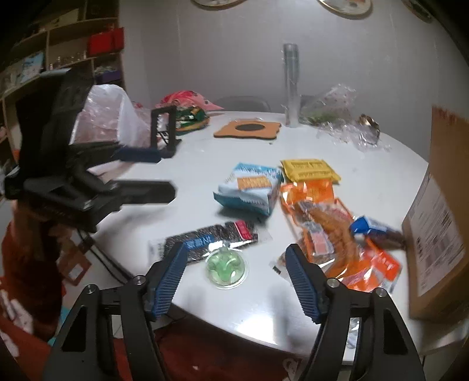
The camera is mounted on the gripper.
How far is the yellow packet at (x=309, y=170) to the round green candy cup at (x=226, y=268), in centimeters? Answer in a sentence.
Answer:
The Euclidean distance from the yellow packet at (x=309, y=170) to the round green candy cup at (x=226, y=268) measures 21.5 centimeters.
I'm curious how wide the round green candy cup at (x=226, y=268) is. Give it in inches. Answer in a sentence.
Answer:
Measured across, the round green candy cup at (x=226, y=268) comes to 1.7 inches.
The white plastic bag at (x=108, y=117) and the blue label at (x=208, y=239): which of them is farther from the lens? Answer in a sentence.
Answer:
In terms of distance to the camera, between the white plastic bag at (x=108, y=117) and the blue label at (x=208, y=239) the larger belongs to the white plastic bag.
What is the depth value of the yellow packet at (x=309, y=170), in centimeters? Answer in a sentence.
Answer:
Measured from the camera, the yellow packet at (x=309, y=170) is 28.6 centimeters away.
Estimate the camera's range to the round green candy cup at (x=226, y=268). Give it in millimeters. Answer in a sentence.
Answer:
The range from the camera to the round green candy cup at (x=226, y=268) is 170 millimeters.
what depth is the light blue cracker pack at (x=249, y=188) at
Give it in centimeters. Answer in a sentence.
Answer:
Along the camera's viewing axis, the light blue cracker pack at (x=249, y=188) is 21.5 centimeters out.
